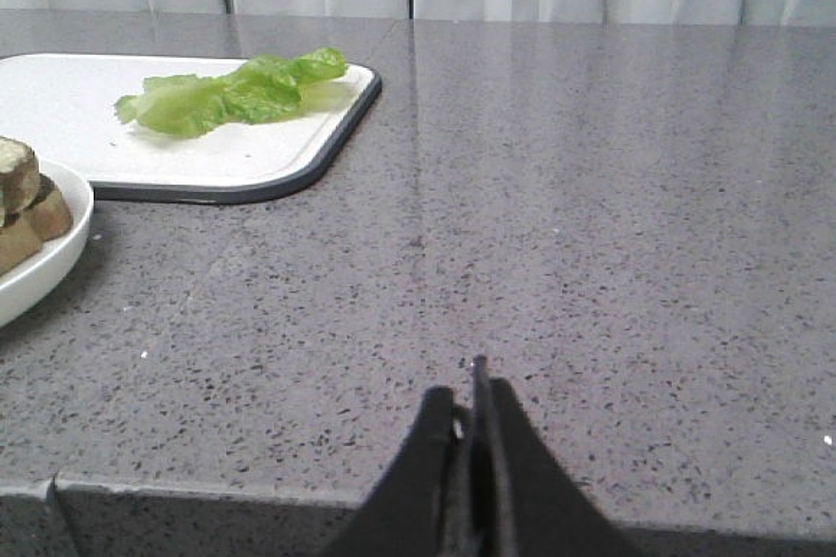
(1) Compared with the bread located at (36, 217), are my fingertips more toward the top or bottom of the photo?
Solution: Bottom.
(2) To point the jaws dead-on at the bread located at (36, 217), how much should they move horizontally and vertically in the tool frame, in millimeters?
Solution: Left: 178 millimeters / down: 22 millimeters.
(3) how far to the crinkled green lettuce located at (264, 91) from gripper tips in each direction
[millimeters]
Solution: Left: 127 millimeters / up: 4 millimeters / forward: 355 millimeters.
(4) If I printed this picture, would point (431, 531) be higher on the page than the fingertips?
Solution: No.
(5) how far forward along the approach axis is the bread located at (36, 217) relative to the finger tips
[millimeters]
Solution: About 182 millimeters.
